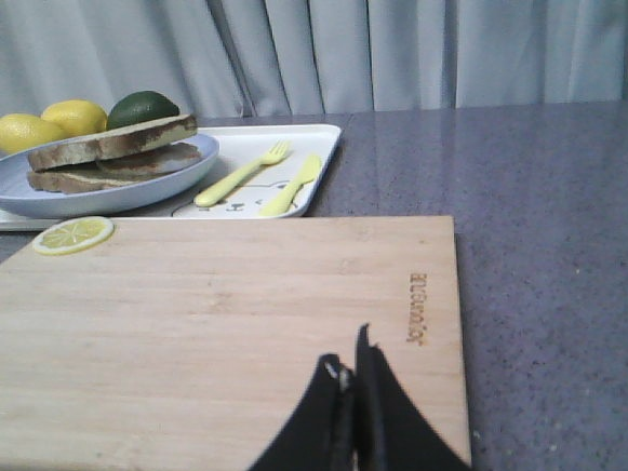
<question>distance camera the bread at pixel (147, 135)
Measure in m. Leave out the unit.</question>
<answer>0.465</answer>
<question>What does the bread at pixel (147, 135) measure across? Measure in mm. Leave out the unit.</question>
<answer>24</answer>
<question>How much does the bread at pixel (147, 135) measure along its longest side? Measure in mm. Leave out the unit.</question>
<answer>165</answer>
